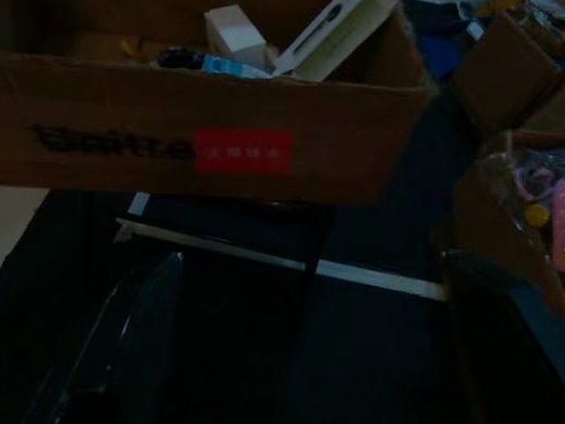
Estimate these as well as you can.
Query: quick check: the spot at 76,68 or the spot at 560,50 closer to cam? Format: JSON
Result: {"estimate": "spot at 76,68"}
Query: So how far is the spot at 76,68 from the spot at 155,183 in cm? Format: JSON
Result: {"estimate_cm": 13.6}
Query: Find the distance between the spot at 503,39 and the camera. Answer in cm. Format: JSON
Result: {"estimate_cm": 101.3}
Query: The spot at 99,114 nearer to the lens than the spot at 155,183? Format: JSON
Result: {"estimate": true}
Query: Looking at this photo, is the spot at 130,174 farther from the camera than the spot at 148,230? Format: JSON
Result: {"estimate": false}
